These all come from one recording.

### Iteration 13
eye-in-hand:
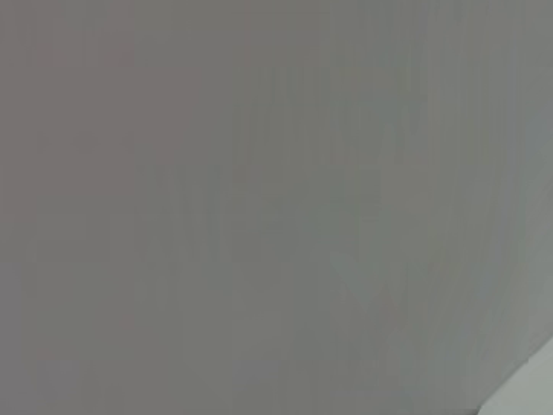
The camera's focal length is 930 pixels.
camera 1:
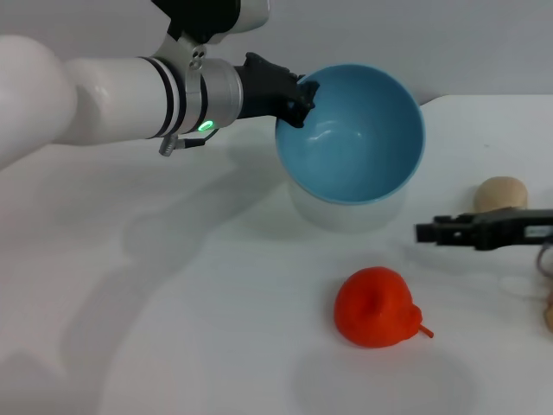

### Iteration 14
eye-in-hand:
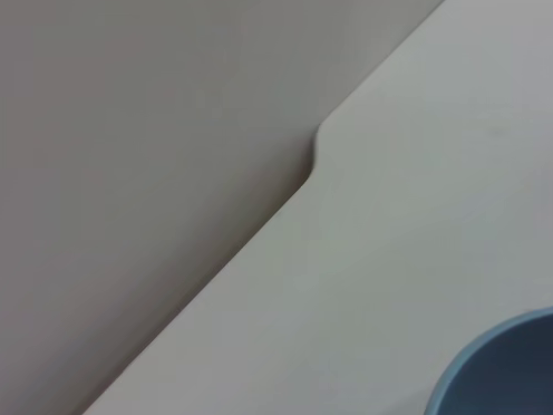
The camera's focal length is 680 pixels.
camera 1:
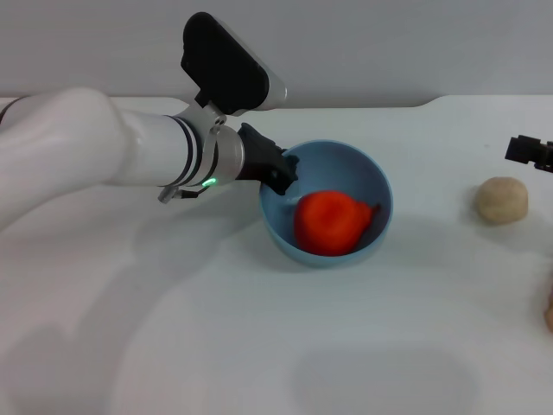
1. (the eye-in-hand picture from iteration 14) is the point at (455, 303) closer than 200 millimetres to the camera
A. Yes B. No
B.
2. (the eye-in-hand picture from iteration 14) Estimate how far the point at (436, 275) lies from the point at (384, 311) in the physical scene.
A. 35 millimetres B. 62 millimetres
A.
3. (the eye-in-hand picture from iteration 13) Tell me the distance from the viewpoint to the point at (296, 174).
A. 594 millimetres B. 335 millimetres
B.
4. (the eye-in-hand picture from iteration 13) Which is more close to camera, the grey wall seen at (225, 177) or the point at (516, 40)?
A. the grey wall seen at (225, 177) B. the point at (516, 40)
A.
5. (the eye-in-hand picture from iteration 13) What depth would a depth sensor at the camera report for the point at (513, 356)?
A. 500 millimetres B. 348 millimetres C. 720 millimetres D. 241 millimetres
A.
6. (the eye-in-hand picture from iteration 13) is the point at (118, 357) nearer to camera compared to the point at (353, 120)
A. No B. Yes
B.
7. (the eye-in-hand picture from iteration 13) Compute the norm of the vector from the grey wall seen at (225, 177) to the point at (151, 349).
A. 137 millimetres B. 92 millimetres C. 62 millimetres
C.
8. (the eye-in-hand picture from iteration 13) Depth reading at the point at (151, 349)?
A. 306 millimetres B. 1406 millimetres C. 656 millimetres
A.
